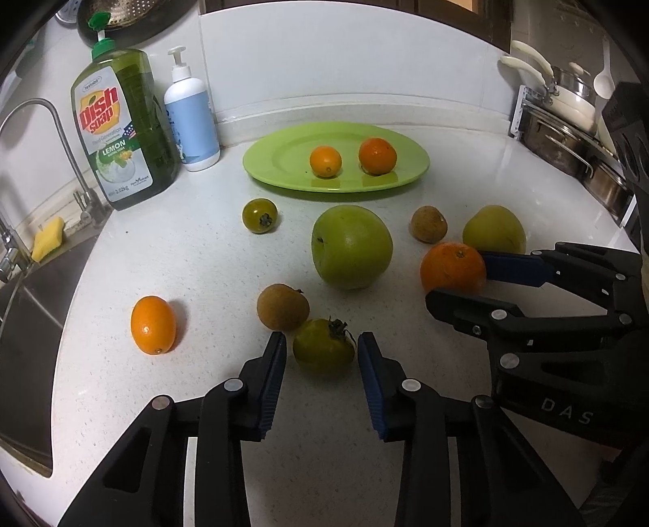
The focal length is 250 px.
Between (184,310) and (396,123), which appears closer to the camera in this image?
(184,310)

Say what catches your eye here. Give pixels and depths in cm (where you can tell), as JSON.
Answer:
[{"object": "oval orange", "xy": [153, 324], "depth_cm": 11.5}, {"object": "rack", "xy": [518, 113]}, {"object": "small green fruit", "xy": [260, 215], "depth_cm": 18.0}]

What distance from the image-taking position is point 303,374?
0.122 metres

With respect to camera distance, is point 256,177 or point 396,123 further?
point 396,123

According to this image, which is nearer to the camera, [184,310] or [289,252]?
[184,310]

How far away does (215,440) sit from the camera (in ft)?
0.169

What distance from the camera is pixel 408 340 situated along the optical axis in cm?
13.2

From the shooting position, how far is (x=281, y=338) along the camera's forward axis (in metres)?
0.110

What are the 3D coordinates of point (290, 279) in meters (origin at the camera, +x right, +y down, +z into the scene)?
(-0.021, 0.003, 0.165)

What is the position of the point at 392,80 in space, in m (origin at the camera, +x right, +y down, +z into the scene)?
(0.131, -0.361, 0.344)

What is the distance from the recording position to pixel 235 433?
59 millimetres

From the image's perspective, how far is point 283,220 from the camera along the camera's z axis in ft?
0.680

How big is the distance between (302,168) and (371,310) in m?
0.188

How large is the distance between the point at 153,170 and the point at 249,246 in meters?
0.201

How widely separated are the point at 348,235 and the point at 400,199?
0.412 ft

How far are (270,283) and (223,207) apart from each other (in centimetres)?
11.6

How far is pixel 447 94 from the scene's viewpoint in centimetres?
37.8

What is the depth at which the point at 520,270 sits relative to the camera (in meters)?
0.114
